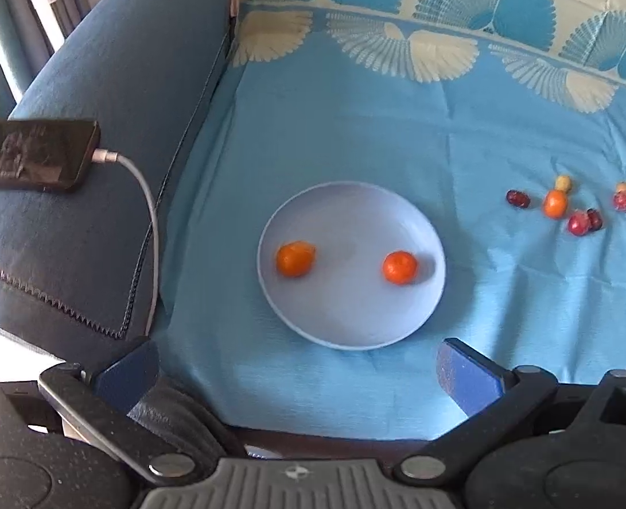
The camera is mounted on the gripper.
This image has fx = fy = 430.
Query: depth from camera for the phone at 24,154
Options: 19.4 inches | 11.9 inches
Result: 11.9 inches
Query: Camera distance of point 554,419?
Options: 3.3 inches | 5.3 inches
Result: 3.3 inches
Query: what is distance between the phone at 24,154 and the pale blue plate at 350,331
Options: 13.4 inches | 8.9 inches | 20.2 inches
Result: 13.4 inches
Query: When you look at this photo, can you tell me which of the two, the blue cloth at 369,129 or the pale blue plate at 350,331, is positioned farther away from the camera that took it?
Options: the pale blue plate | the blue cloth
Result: the blue cloth
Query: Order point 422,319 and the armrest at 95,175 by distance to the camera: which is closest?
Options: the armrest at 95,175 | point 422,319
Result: the armrest at 95,175
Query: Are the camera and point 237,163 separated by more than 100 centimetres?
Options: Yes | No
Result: No
